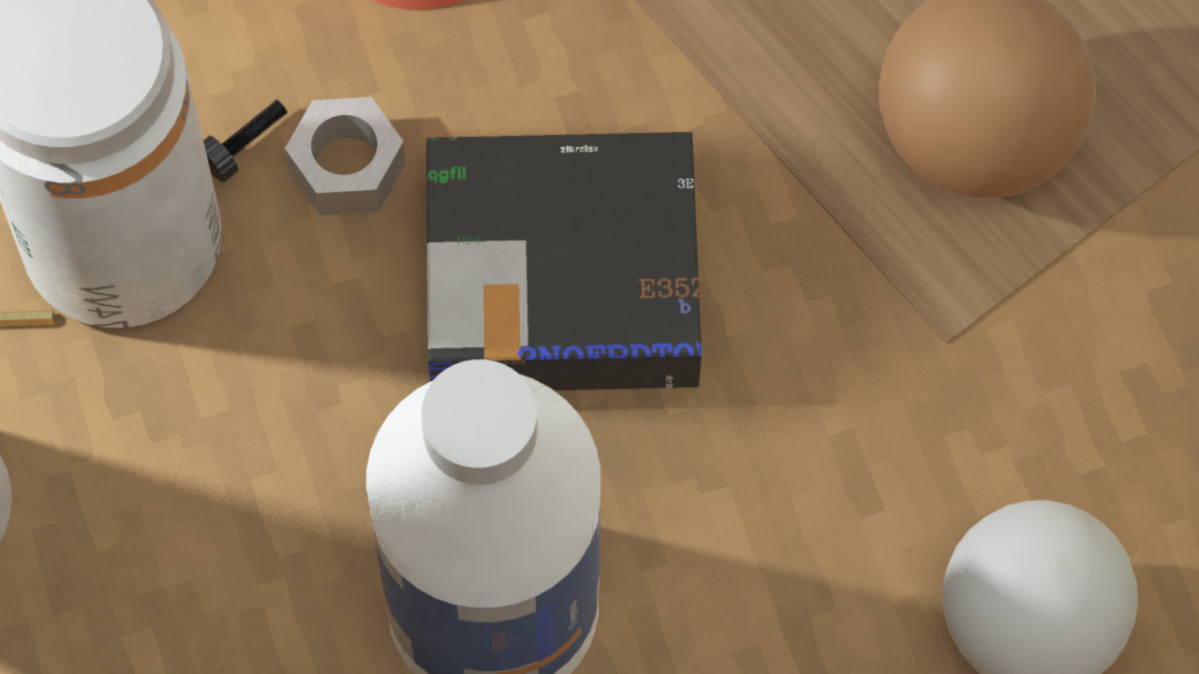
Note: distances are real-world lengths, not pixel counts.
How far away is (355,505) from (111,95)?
16.4 centimetres

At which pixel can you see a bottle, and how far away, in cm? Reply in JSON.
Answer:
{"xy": [487, 525], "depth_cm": 92.6}

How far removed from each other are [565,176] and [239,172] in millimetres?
108

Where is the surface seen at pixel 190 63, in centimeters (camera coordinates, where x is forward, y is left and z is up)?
(112.4, 13.1, 8.8)

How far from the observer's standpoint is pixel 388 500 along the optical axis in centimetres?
94.0

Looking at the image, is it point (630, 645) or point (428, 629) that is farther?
point (630, 645)

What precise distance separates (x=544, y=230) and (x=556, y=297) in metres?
0.022

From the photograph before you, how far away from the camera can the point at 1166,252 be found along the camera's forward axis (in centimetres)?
110.1

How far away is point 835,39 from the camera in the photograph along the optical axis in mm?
1127

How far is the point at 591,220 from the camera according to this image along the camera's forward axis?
3.521ft

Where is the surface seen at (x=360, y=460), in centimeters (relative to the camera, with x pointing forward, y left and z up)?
(107.3, 7.3, -3.8)

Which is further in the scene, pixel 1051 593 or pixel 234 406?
pixel 234 406

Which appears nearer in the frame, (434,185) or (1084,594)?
(1084,594)

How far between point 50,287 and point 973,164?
0.283 metres

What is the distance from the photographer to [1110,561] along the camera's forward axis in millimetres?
1009

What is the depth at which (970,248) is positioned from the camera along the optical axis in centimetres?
110.0

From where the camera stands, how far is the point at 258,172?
1109mm

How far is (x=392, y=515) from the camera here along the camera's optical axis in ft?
3.083

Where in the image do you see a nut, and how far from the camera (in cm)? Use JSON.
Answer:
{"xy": [336, 126], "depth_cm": 110.5}
